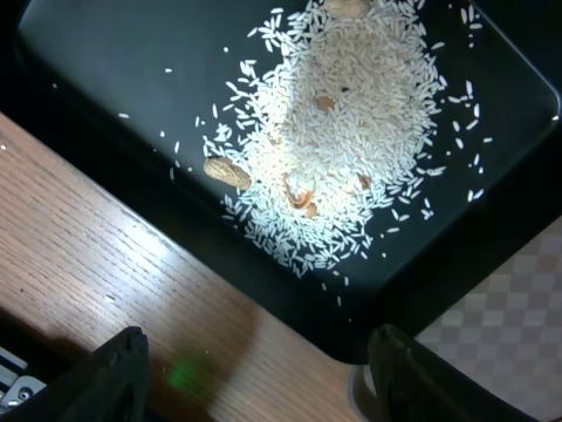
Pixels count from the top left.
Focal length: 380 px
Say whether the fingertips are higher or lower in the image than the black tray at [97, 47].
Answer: Lower.
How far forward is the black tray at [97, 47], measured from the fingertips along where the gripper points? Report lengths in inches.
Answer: 5.6 inches.
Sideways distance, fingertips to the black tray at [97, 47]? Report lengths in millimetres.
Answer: Left by 82 millimetres.
